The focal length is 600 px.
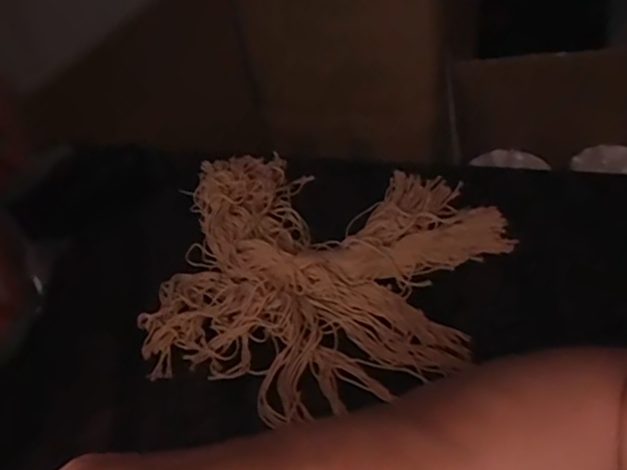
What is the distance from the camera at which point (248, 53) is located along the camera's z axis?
1.542 metres

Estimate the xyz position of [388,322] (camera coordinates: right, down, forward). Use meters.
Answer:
(0.060, 0.070, 0.477)

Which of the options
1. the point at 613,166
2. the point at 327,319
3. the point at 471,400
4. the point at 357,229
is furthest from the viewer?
the point at 613,166

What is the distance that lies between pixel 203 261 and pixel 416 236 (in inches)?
8.00

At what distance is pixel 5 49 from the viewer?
89.6 centimetres

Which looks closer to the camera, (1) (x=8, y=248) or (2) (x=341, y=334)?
(2) (x=341, y=334)

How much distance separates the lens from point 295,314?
486 mm

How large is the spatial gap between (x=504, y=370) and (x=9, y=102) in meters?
0.604

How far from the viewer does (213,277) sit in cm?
54.8

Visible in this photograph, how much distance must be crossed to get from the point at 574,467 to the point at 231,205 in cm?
38.6

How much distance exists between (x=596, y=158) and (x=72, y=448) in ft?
3.608

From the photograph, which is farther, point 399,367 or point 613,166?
point 613,166

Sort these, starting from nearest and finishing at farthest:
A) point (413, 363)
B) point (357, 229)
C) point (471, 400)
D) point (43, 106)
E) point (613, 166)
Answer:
point (471, 400) < point (413, 363) < point (357, 229) < point (43, 106) < point (613, 166)

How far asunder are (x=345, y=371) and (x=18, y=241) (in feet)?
1.077

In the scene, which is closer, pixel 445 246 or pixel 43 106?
pixel 445 246

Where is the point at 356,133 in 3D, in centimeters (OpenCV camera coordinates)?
(9.6, -22.9, 134.7)

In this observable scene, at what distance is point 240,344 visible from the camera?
1.590ft

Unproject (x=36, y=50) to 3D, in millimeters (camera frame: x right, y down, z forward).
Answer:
(-421, -281, 911)

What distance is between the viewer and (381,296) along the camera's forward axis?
492 millimetres

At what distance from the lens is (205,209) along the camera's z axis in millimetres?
603

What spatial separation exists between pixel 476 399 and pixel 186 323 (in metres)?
0.285

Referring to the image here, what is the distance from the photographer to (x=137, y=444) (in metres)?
0.469

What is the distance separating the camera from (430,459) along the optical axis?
9.95 inches
